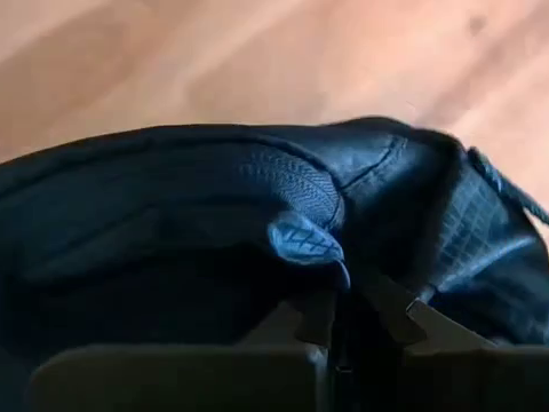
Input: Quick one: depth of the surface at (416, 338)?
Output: 5.8 centimetres
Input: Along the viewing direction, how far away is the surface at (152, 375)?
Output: 3.5 centimetres
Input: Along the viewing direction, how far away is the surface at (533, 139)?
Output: 17.4 centimetres
